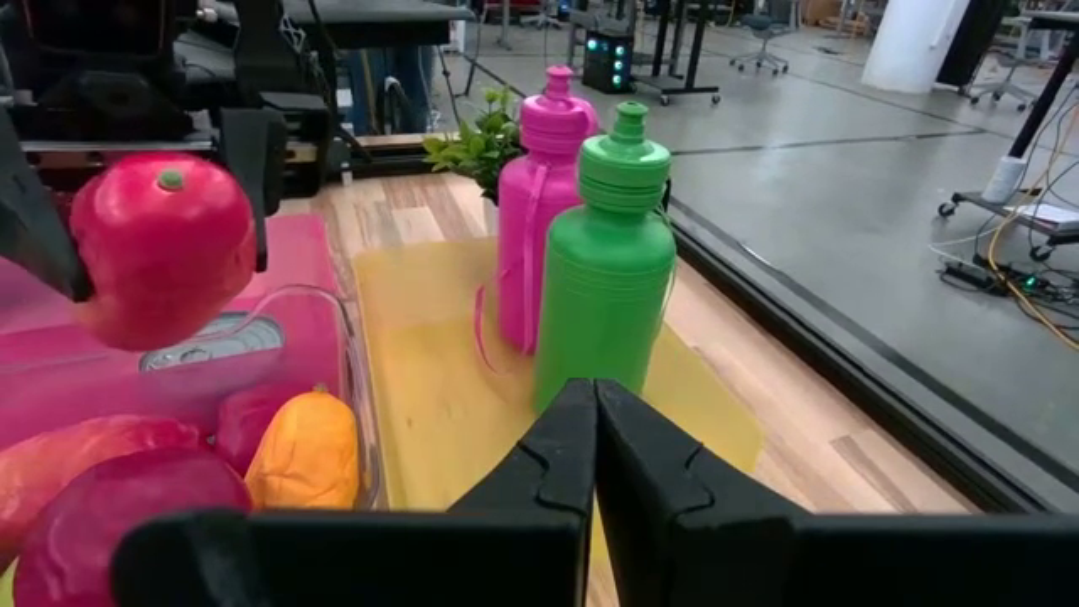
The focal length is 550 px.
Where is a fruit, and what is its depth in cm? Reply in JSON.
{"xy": [164, 245], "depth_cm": 17.8}
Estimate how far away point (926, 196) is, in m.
3.288
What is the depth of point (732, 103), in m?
4.915
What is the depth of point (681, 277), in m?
0.548
